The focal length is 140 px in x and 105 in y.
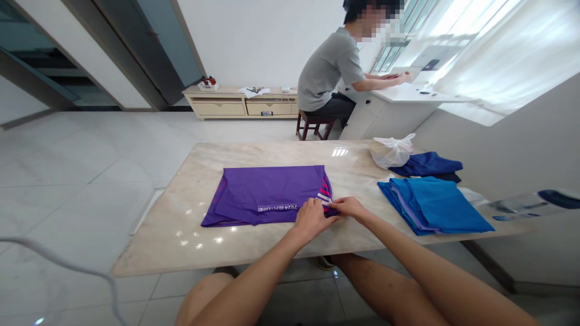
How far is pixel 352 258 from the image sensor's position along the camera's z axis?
48.4cm

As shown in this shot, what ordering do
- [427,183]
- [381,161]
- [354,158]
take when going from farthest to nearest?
[354,158] → [381,161] → [427,183]

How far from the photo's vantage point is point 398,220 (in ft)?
1.62

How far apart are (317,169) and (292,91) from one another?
1.64 meters

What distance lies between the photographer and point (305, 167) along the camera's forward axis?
2.180 ft

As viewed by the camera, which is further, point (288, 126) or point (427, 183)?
point (288, 126)

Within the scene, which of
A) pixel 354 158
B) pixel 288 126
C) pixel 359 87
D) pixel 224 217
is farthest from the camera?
pixel 288 126

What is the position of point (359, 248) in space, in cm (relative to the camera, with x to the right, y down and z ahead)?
(21.7, 34.4, 42.8)

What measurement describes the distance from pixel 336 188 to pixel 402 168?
364 millimetres

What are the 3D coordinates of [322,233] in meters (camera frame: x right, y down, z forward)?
(0.110, 0.296, 0.446)

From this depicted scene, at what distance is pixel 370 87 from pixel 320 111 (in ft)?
1.27

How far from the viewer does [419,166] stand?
2.115ft

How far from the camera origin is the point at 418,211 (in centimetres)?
47.8

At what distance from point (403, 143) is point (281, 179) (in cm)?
59.0

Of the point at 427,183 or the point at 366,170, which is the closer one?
the point at 427,183

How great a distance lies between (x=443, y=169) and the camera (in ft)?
2.02

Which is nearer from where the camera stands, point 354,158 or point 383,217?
point 383,217

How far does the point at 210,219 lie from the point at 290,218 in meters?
0.26

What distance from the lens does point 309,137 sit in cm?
184.4

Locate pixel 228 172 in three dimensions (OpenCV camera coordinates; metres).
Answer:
(-0.260, 0.053, 0.624)

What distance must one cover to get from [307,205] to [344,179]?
0.970ft

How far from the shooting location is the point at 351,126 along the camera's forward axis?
1.24 metres

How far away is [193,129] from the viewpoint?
6.081 feet
